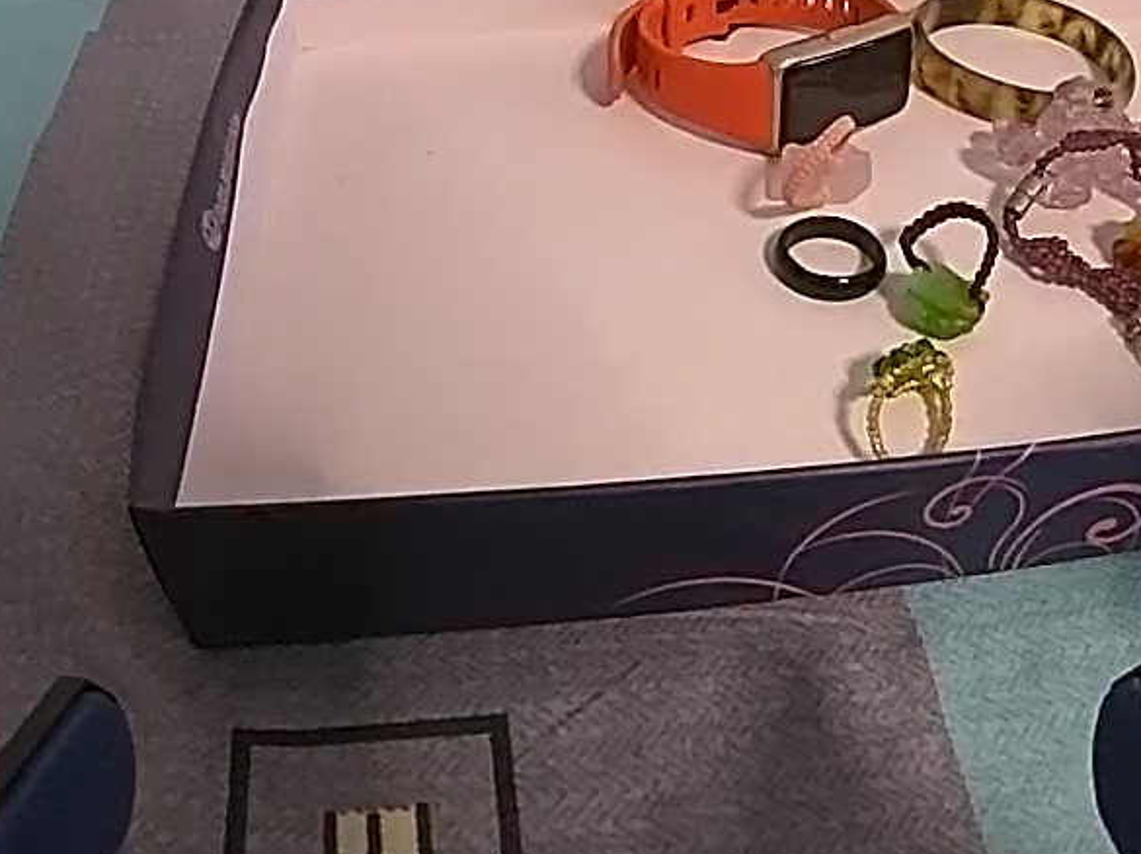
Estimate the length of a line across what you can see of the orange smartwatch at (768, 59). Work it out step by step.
Real span ~ 7.1 cm
Edges: (607, 59), (911, 59)
Span in the image = 911 - 607 = 304 px
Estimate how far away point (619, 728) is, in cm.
16.3
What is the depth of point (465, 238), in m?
0.24
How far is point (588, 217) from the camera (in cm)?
24.6
